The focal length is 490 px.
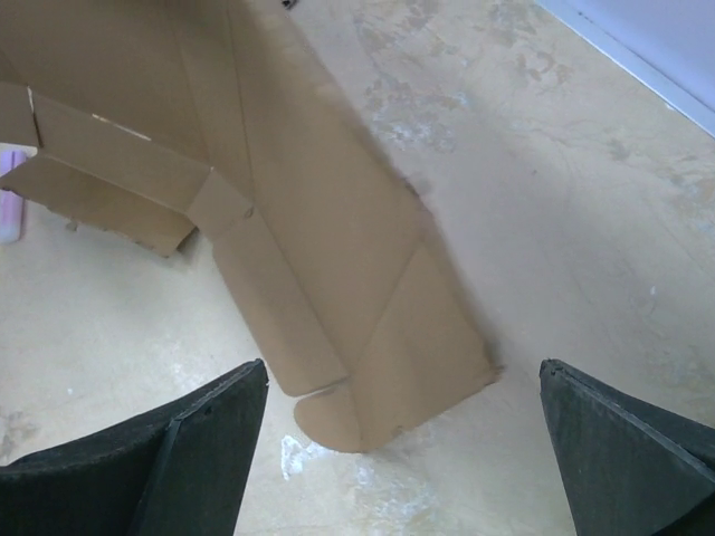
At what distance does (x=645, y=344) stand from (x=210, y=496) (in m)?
0.35

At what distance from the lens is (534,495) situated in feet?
1.09

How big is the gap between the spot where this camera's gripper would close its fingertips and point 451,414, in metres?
0.25

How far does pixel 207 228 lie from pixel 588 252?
343mm

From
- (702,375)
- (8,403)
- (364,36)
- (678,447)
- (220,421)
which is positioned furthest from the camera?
(364,36)

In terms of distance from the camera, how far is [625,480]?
8.6 cm

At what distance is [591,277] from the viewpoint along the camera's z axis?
0.38 m

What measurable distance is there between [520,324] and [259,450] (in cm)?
23.5

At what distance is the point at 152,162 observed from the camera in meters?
0.44

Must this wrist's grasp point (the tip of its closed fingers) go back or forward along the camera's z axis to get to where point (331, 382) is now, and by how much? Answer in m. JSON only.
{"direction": "forward", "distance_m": 0.248}

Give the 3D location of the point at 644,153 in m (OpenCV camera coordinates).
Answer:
(0.258, -0.103, 0.411)

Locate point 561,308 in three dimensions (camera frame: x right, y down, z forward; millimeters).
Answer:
(166, 33, 379)

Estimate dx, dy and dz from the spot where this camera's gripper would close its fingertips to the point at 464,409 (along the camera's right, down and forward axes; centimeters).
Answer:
(6.9, 8.2, 22.3)

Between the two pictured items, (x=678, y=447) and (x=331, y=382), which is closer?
(x=678, y=447)

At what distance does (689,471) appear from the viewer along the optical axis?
65mm

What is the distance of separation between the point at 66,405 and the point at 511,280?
414 millimetres

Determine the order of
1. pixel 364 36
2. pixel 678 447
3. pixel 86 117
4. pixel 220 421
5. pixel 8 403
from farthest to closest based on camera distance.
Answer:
pixel 364 36, pixel 8 403, pixel 86 117, pixel 220 421, pixel 678 447

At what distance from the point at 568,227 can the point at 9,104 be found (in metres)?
0.48

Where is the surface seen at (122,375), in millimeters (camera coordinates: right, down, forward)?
(-212, 98, 462)

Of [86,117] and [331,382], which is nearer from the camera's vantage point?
[331,382]

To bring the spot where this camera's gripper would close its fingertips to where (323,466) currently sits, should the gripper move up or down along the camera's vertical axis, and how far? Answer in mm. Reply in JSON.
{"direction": "down", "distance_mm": 128}

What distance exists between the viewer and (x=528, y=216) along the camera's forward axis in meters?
0.42

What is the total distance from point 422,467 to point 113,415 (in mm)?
278

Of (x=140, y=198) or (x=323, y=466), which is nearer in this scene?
(x=323, y=466)

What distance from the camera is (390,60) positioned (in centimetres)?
52.7

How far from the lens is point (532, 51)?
48.5 centimetres

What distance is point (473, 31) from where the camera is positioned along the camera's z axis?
1.689ft
